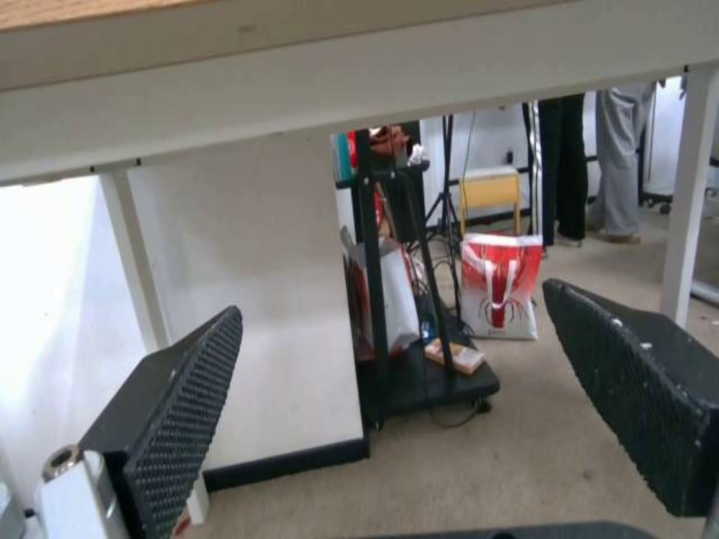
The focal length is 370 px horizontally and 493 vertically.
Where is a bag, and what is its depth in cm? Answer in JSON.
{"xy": [500, 264], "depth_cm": 138.5}
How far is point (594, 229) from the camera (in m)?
2.520
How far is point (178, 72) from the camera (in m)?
0.258
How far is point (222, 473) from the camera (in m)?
0.986
